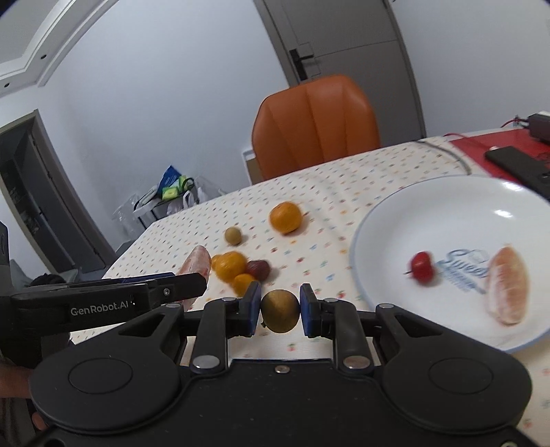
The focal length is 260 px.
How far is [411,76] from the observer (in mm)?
1437

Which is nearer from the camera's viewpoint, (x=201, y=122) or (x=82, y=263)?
(x=201, y=122)

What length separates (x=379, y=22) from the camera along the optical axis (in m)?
1.260

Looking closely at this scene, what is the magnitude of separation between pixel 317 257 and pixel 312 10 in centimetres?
182.7

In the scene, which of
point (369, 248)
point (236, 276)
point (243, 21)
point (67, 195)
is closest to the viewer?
point (369, 248)

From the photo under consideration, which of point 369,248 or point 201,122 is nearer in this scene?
point 369,248

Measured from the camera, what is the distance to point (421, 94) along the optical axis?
1451 mm

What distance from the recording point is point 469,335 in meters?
0.134

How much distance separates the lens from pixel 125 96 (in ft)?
5.633

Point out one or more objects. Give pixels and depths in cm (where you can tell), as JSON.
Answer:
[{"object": "pink-orange segment", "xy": [508, 290]}, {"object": "red fruit", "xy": [422, 265], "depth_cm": 18.1}, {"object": "olive-brown kiwi", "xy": [279, 311], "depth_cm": 11.7}, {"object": "plate", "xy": [447, 205], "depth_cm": 23.5}]

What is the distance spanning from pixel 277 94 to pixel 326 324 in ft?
3.427

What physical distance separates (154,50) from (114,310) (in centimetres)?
222.9

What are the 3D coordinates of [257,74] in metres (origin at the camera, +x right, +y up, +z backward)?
(-0.181, 1.098, -1.605)

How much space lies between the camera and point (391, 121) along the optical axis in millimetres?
1673

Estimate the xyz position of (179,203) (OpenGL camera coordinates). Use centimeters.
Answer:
(-84.4, 19.5, -198.3)

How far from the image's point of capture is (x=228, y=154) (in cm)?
196.7

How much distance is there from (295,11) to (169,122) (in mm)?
1318

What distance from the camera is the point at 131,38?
1.423m
